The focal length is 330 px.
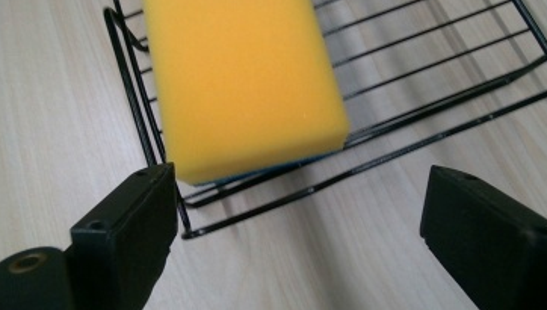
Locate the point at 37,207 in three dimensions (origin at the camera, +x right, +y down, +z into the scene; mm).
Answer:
(-138, 31, 187)

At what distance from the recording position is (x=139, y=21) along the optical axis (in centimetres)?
21.2

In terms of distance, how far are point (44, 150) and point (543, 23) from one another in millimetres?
314

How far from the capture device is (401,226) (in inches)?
7.00

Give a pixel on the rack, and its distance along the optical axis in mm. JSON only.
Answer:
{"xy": [429, 67], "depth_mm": 196}

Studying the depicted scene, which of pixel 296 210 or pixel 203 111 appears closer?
pixel 203 111

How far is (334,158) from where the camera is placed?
7.43 inches

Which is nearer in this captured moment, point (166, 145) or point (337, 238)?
point (166, 145)

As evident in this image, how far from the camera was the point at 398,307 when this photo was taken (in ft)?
0.551

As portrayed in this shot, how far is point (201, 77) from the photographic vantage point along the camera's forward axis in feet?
0.423

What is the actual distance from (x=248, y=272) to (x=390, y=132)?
0.368 feet

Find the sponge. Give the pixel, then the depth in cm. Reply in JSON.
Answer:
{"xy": [239, 67], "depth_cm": 12.9}

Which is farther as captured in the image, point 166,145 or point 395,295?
point 395,295

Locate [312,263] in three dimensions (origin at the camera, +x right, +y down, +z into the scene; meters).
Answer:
(0.020, 0.058, 0.175)

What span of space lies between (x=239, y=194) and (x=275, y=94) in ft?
0.250

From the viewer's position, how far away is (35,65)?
0.209m

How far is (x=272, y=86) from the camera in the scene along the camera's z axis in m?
0.127

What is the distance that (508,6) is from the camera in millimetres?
206
